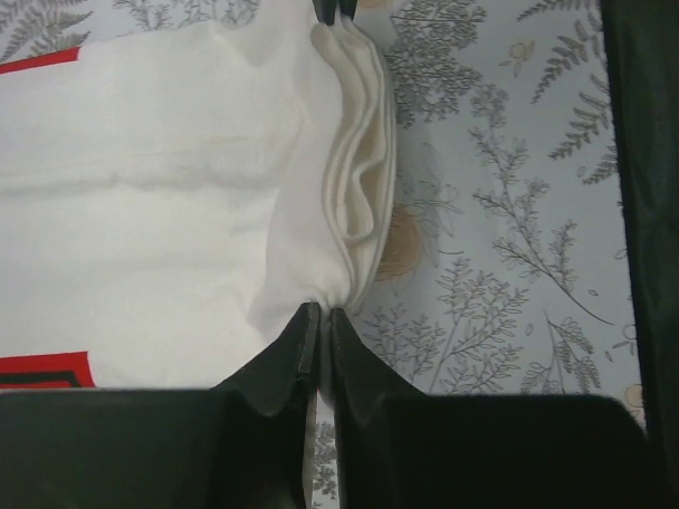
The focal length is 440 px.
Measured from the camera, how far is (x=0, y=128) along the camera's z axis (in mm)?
273

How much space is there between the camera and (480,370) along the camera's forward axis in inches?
8.51

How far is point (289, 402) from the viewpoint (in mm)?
74

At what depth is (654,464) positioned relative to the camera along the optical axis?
3.1 cm

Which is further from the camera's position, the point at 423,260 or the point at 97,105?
the point at 97,105

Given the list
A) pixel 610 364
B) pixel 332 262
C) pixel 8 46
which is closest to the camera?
pixel 332 262

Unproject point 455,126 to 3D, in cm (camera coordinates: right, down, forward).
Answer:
(5.9, -6.5, 22.5)

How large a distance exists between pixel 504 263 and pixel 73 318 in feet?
0.809

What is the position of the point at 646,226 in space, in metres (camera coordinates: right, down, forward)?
(0.142, -0.013, 0.205)

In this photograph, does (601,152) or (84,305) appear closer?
(601,152)

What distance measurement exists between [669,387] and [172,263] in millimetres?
253

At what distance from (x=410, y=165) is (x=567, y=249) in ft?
0.283

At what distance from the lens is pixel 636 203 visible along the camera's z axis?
207 mm

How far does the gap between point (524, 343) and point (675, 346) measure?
0.211ft

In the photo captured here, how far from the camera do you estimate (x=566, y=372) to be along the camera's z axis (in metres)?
0.208

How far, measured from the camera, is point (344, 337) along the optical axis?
11.2 cm

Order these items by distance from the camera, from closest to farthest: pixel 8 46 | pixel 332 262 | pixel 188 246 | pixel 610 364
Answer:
pixel 332 262 < pixel 610 364 < pixel 188 246 < pixel 8 46

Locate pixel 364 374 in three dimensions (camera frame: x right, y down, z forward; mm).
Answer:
(5, 24, 87)

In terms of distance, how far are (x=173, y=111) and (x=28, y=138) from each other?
0.105 m

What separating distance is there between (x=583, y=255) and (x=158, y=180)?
22.5 cm

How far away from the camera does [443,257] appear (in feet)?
0.731

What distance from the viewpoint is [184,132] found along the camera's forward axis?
0.791ft
